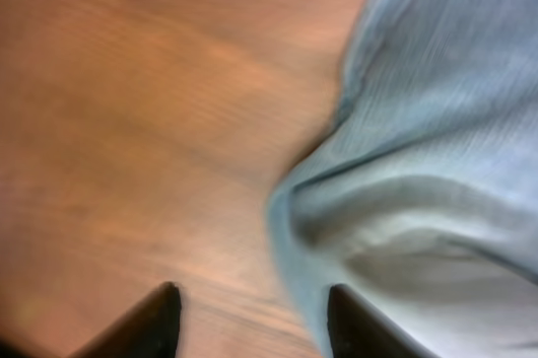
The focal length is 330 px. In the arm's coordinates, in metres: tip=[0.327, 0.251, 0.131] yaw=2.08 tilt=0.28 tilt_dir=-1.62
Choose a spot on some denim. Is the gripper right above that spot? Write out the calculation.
Denim: pixel (423, 213)
Where the gripper would land: (302, 176)
Offset right in the image ≈ 0.079 m
Offset up in the image ≈ -0.019 m
Image right, in the arm's axes = (cos(yaw), sin(yaw)) = (cos(2.08), sin(2.08)) = (-0.487, 0.873)
Image up, in the arm's axes = (-sin(yaw), cos(yaw)) = (-0.873, -0.487)
Move = offset right × image right + offset up × image up = 0.079 × (-0.487, 0.873) + (-0.019) × (-0.873, -0.487) = (-0.022, 0.078) m
Target = tip + move = (0.327, 0.251) + (-0.022, 0.078) = (0.305, 0.329) m
Length of the move = √((-0.022)² + 0.078²) = 0.081 m
Lined up (within 0.02 m)? 0.081 ≥ 0.02, so no
